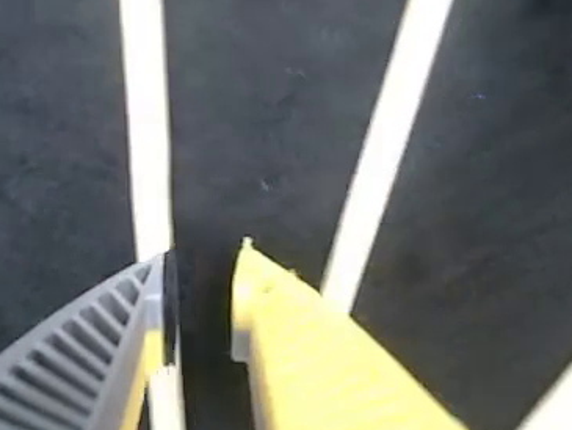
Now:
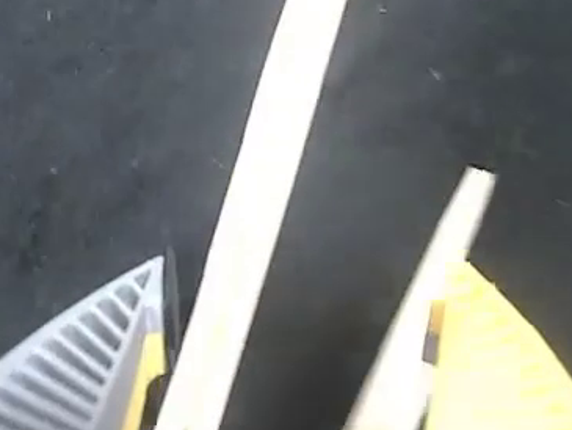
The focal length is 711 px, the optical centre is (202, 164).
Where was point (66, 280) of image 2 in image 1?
[298, 207]
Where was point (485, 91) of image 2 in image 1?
out of view
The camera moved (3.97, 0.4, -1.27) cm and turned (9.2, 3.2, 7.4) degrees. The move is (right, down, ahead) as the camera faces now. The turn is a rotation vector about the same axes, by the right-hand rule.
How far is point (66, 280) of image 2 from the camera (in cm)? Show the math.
Same point in image 1: (298, 207)
Lens distortion: small
Corrected for the turn = (298, 207) rotated by (-9.2, -3.2, -7.4) degrees = (272, 312)
Parallax in x = 272 - 66 = 206 px
Pixels from centre = 272 - 202 = 70 px
Depth = (focal length · move right - pixels from centre · move ahead) / parallax = (711 · 3.97 - 70 · (-1.27)) / 206 = (2822.67 - (-88.9)) / 206 = 2911.57 / 206 = 14.1 cm
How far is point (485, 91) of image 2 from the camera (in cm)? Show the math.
Same point in image 1: out of view, so can't triangulate
Estimated depth ≈ 15.2 cm
